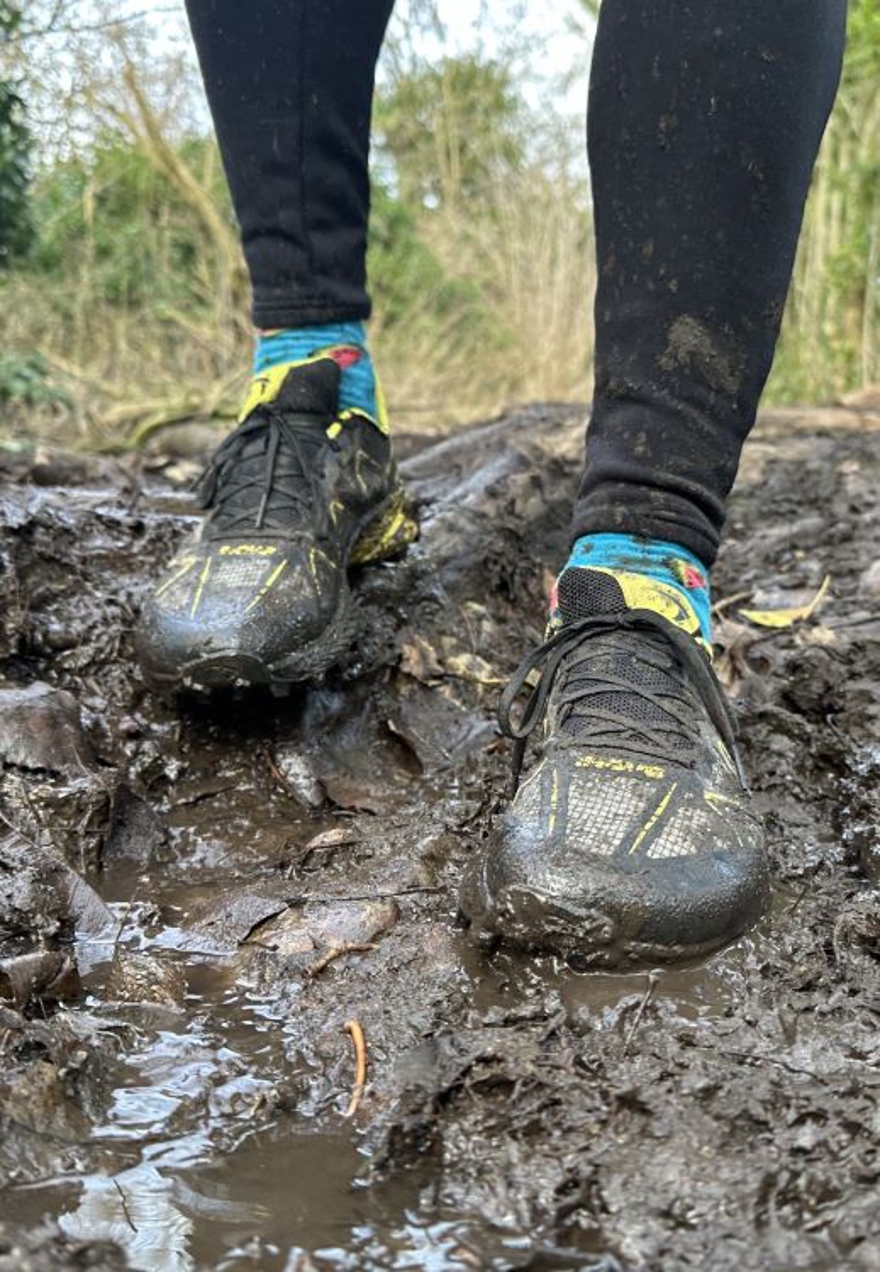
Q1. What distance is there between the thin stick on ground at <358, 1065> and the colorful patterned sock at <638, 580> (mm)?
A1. Around 252 mm.

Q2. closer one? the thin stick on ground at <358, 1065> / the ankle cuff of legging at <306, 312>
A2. the thin stick on ground

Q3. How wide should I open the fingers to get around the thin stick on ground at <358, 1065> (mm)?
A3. Somewhere near 4 mm.

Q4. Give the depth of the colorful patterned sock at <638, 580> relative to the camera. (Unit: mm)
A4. Maybe 765 mm.

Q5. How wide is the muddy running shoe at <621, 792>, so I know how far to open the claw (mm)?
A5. It's about 92 mm across.

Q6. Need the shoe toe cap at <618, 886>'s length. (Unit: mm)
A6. About 116 mm, I think.

